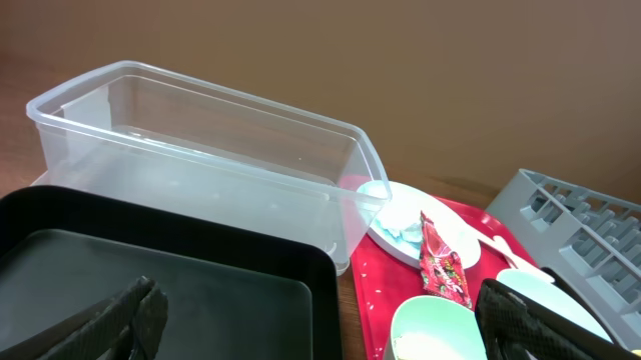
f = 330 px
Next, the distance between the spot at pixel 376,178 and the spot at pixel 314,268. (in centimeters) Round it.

11 centimeters

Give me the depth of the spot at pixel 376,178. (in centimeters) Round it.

35 centimeters

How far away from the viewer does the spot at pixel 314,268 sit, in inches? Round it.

13 inches

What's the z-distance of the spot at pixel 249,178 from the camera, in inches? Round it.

11 inches

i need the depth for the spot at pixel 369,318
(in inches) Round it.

12 inches

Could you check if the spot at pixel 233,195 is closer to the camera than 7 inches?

nope

